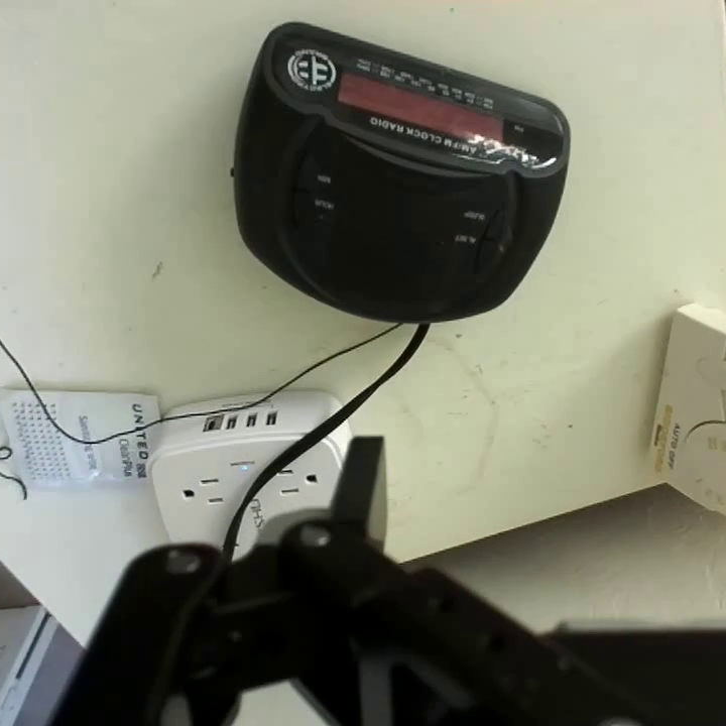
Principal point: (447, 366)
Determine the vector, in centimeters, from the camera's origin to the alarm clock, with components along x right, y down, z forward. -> (-1.8, -7.2, 29.4)
